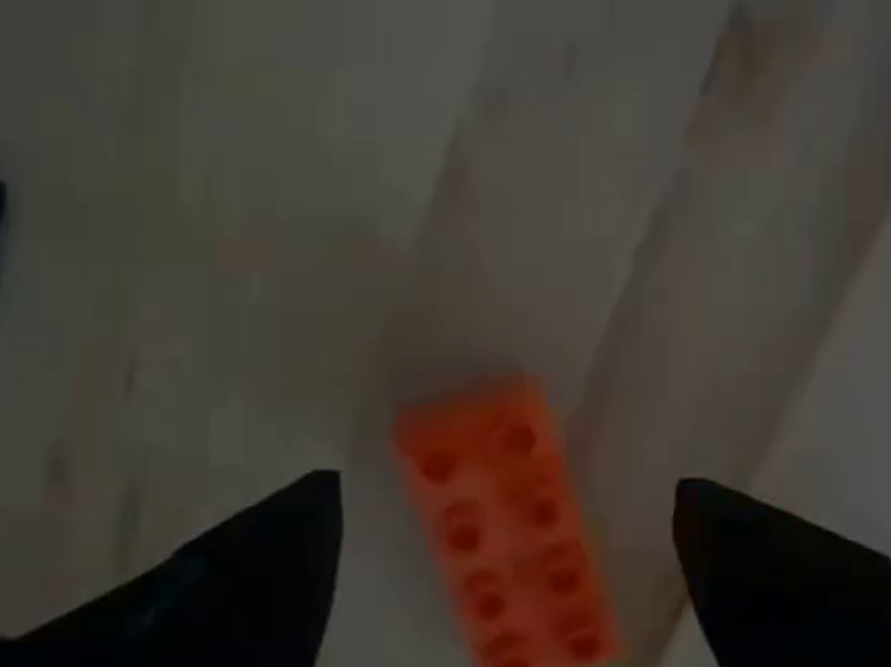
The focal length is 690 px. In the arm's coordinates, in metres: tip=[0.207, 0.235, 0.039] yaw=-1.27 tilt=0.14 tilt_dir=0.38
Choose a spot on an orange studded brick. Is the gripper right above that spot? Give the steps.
Orange studded brick: at (476, 442)
Going straight down, the gripper lands at: (503, 435)
Offset right in the picture ≈ -0.006 m
Offset up in the picture ≈ -0.001 m
Picture right, in the arm's axes = (cos(yaw), sin(yaw)) = (cos(-1.27), sin(-1.27)) = (0.296, -0.955)
Picture up, in the arm's axes = (-sin(yaw), cos(yaw)) = (0.955, 0.296)
Move = offset right × picture right + offset up × picture up = -0.006 × (0.296, -0.955) + (-0.001) × (0.955, 0.296) = (-0.003, 0.005) m
Target = tip + move = (0.207, 0.235) + (-0.003, 0.005) = (0.204, 0.240) m
Length of the move = √((-0.003)² + 0.005²) = 0.006 m
Lined up (within 0.02 m)? 0.006 < 0.02, so yes
